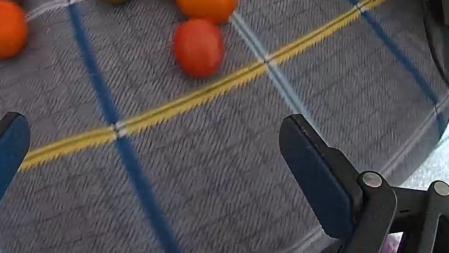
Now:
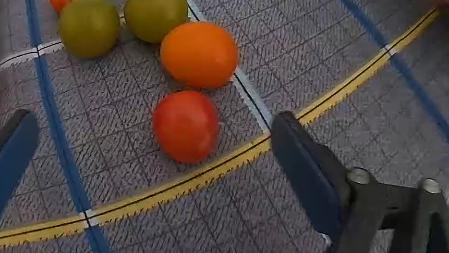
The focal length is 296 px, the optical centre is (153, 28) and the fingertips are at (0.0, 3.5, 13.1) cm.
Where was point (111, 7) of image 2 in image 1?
out of view
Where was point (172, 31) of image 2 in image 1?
out of view
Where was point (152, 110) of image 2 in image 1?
[169, 40]
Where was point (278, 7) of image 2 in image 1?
out of view
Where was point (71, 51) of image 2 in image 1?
out of view
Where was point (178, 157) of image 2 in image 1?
[193, 73]
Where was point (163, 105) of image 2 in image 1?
[180, 31]
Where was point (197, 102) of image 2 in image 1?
[208, 29]
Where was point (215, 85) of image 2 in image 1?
[219, 21]
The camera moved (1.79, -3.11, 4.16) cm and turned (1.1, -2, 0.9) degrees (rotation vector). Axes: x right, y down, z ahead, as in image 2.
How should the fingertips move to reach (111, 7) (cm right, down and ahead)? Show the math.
In image 1: out of view, so can't triangulate
Depth: about 16.4 cm
Right of the camera = (x - centre x) * depth / focal length = (111 - 153) * 16.4 / 296 = -2.3 cm
Down from the camera = (y - centre y) * depth / focal length = (7 - 28) * 16.4 / 296 = -1.2 cm
From the fingertips = (right, down, depth) - fingertips = (-2.3, -1.2, 16.4) - (0.0, 3.5, 13.1) = (-2.3, -4.7, 3.3) cm
Between the fingers? no
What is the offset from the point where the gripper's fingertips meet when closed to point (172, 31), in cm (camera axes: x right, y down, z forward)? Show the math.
In image 1: out of view, so can't triangulate
Depth: about 15.0 cm
Right of the camera = (x - centre x) * depth / focal length = (172 - 153) * 15.0 / 296 = 1.0 cm
Down from the camera = (y - centre y) * depth / focal length = (31 - 28) * 15.0 / 296 = 0.2 cm
From the fingertips = (right, down, depth) - fingertips = (1.0, 0.2, 15.0) - (0.0, 3.5, 13.1) = (1.0, -3.3, 1.9) cm
Between the fingers? no
